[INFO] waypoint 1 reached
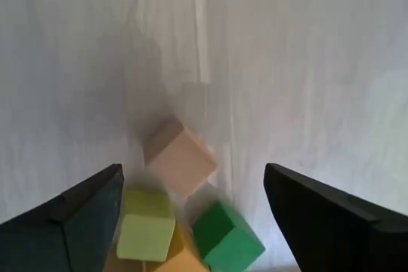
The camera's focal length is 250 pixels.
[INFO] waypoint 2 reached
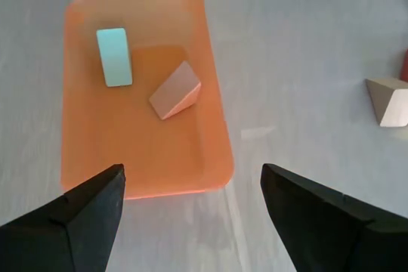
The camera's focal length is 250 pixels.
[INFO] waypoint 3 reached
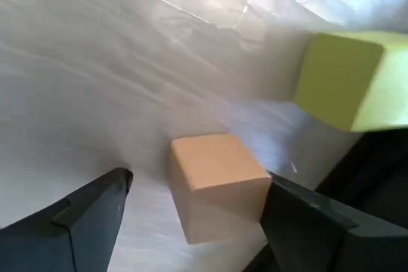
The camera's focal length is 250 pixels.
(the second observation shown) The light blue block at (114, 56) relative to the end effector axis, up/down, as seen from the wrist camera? 0.044 meters up in the wrist view.
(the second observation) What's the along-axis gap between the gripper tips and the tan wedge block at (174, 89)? 0.150 meters ahead.
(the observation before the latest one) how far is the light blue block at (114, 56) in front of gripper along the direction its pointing Roughly 0.170 meters ahead of the tips.
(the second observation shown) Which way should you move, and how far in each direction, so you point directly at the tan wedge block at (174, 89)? Translate 0.004 meters left and 0.014 meters up.
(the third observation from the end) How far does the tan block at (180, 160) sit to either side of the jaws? My estimate is 0.004 meters left.
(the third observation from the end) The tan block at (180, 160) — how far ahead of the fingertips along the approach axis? The tan block at (180, 160) is 0.026 meters ahead.
